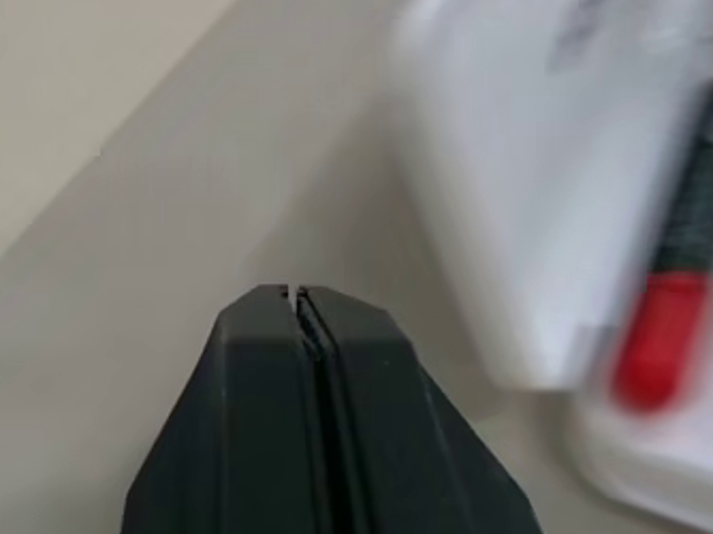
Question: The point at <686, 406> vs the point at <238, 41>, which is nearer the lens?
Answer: The point at <686, 406>

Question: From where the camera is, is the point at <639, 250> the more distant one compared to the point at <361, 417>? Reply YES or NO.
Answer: YES

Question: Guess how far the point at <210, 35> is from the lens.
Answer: 0.303 m

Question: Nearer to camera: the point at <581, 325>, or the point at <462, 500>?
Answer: The point at <462, 500>

